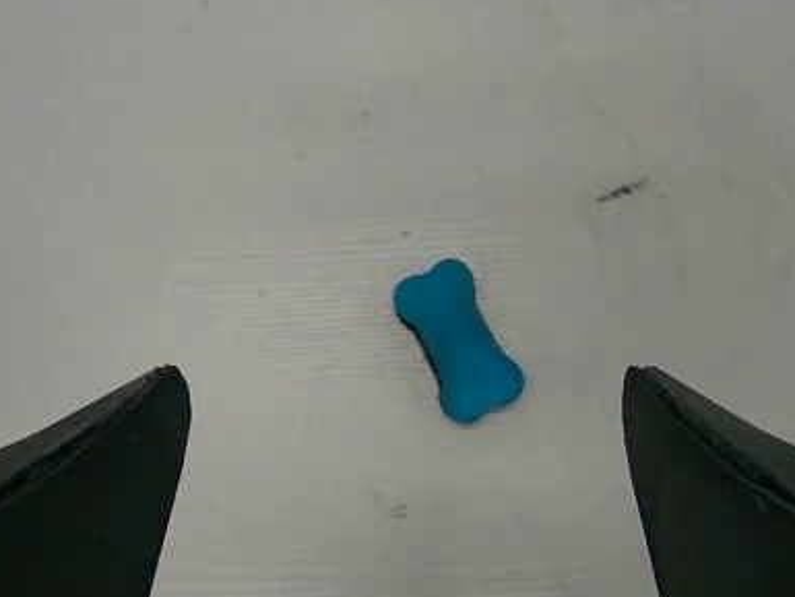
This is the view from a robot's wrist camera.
* **the small blue bone-shaped eraser @ (478, 374) side relative to gripper (left/right):** right
* **measured depth of the small blue bone-shaped eraser @ (478, 374):** 36.4 centimeters
